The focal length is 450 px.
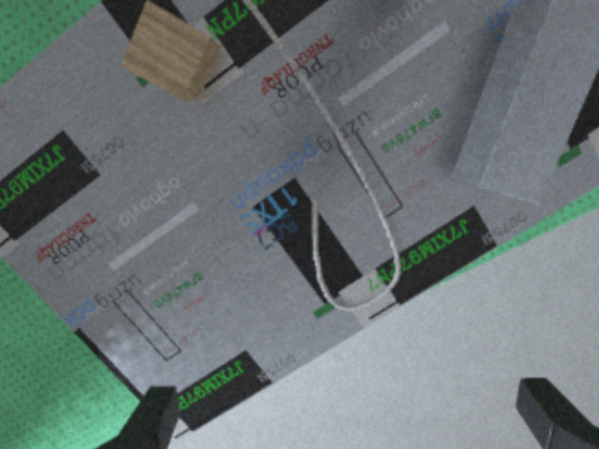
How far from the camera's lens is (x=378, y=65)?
0.350m

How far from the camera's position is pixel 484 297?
115.3 centimetres

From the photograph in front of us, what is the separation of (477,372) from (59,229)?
115.3 centimetres

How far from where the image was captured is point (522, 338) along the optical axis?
1181 millimetres

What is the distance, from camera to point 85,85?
35.4cm

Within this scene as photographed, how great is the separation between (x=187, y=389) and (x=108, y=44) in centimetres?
30.1

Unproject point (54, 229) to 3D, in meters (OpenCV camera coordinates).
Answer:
(-0.206, 0.006, 0.382)

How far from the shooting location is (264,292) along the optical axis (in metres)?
0.395

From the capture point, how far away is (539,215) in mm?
377

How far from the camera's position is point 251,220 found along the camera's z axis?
1.245 ft

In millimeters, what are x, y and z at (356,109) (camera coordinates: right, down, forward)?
(45, -89, 357)

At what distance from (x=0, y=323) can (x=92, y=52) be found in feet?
0.830

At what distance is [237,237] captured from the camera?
0.383 m
